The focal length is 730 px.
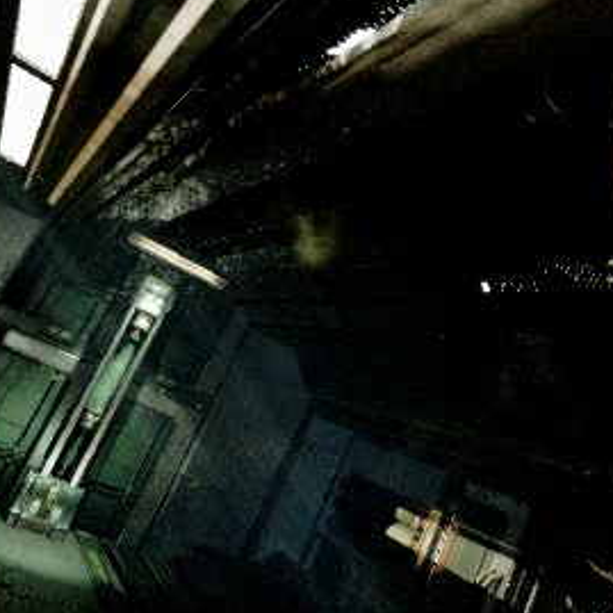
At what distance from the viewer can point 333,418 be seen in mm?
12625

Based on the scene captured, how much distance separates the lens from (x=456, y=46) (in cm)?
363

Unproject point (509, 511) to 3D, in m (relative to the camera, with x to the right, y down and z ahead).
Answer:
(2.68, 2.68, 9.27)

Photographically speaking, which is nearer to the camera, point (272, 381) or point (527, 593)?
point (527, 593)

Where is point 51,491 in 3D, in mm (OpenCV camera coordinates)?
(-3565, 2651, 11157)

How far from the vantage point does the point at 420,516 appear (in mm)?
11001

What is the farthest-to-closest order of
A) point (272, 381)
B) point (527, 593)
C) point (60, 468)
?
point (272, 381) > point (60, 468) > point (527, 593)

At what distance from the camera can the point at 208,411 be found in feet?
41.9

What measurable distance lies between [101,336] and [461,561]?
652 cm

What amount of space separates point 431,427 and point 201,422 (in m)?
4.68

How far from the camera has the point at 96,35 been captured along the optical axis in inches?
155

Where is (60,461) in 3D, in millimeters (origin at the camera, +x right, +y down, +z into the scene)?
(-3585, 2322, 11611)

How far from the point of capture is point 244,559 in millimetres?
12939

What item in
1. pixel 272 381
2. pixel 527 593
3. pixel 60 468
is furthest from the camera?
pixel 272 381

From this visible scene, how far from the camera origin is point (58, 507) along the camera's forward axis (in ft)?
36.6

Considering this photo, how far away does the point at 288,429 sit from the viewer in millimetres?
13320

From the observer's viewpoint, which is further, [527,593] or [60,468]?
[60,468]

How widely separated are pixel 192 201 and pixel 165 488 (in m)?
5.02

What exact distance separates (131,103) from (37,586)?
6.31m

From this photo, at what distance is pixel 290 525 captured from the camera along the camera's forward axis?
13.3m

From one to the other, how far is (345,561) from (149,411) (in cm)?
409

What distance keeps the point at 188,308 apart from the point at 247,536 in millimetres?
4102
